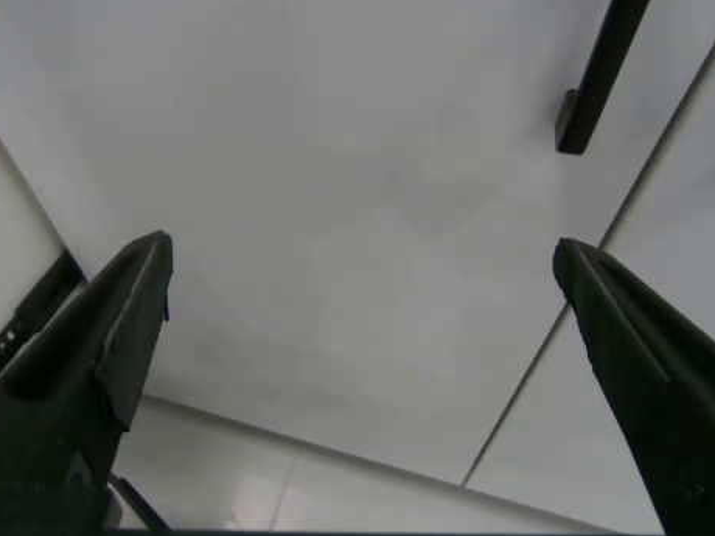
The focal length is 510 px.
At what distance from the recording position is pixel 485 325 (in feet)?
1.233

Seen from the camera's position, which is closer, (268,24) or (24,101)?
(268,24)

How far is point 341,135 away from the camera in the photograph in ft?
0.938

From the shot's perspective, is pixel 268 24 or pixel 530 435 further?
pixel 530 435

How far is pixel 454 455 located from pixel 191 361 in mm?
307

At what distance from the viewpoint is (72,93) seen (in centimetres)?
30.6

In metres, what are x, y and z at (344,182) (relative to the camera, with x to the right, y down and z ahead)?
(-0.009, -0.053, 0.313)

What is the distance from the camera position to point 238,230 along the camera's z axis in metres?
0.376

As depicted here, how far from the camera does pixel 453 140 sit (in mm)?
271

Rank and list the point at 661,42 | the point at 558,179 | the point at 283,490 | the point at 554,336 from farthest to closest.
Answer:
the point at 283,490, the point at 554,336, the point at 558,179, the point at 661,42

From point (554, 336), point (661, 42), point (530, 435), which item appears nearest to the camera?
point (661, 42)

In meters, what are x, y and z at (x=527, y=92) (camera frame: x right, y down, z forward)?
(0.080, -0.083, 0.242)

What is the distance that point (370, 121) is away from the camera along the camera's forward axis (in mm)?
275

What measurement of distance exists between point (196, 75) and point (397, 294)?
202 mm

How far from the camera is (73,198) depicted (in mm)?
395

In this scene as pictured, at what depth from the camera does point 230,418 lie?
2.170 feet

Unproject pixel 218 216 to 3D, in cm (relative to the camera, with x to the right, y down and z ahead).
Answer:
(-10.3, -3.8, 36.9)

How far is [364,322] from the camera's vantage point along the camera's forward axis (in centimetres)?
41.7

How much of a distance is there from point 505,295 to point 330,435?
0.334 meters

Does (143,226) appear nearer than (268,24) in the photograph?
No

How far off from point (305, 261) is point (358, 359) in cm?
12.2

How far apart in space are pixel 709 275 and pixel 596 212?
2.96 inches

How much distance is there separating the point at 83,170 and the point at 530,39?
31.3cm
